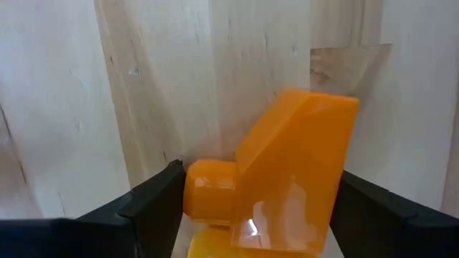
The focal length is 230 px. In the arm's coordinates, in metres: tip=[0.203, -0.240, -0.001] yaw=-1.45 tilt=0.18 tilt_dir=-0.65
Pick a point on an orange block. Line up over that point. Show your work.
Orange block: at (287, 172)
Going straight down, the gripper lands at: (253, 171)
Offset right in the image ≈ 0.007 m
Offset up in the image ≈ 0.009 m
Image right, in the arm's axes = (cos(yaw), sin(yaw)) = (cos(-1.45), sin(-1.45)) = (0.121, -0.993)
Image up, in the arm's axes = (-sin(yaw), cos(yaw)) = (0.993, 0.121)
Move = offset right × image right + offset up × image up = 0.007 × (0.121, -0.993) + 0.009 × (0.993, 0.121) = (0.010, -0.006) m
Goal = tip + move = (0.203, -0.240) + (0.010, -0.006) = (0.213, -0.246) m
Length of the move = √(0.010² + (-0.006)²) = 0.012 m
Lined up before moving (within 0.02 m)? 0.012 < 0.02, so yes
